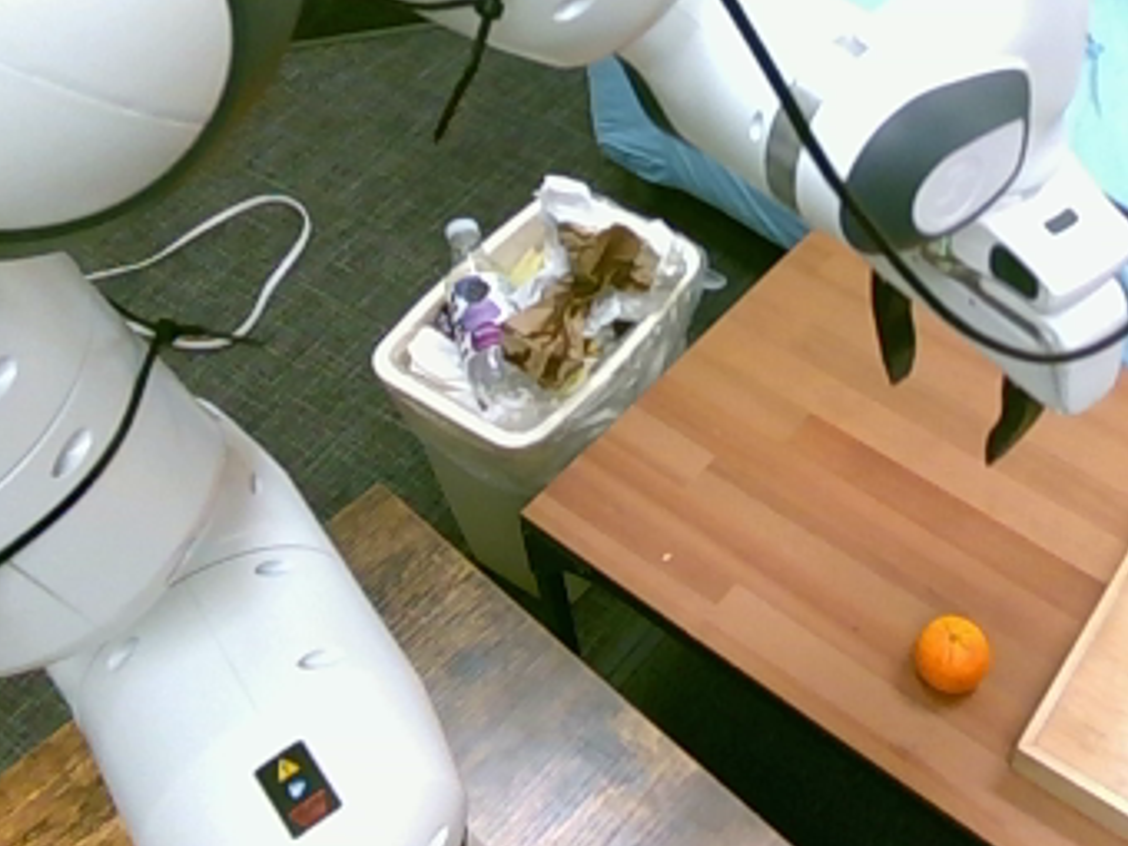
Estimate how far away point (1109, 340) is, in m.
0.685
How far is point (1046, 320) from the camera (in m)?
0.667
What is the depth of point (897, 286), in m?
0.808
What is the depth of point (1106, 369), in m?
0.697
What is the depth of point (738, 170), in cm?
62.6
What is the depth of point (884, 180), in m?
0.563
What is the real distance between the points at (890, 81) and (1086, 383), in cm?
22.2
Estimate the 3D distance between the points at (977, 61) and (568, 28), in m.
0.241
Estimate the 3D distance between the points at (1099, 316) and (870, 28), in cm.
20.2
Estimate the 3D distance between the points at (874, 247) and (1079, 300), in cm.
14.1
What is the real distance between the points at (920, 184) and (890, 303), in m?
0.264
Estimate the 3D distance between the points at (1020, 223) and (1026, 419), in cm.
16.2
